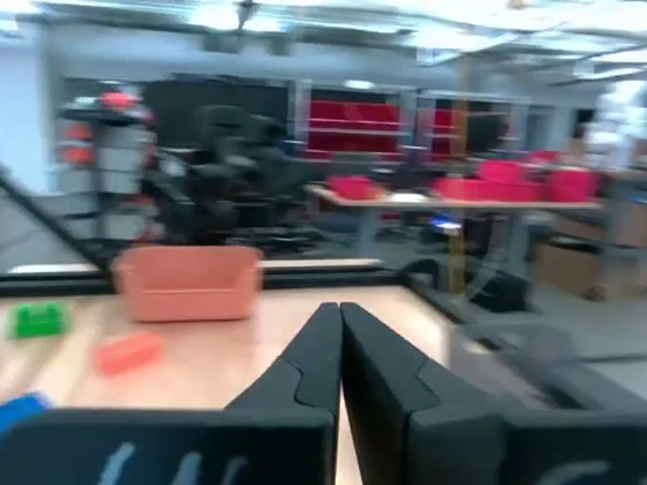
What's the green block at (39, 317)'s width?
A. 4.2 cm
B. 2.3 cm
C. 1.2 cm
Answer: A
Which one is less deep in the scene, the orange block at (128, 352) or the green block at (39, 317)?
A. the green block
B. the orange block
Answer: B
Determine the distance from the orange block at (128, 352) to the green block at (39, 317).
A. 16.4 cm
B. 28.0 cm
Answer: A
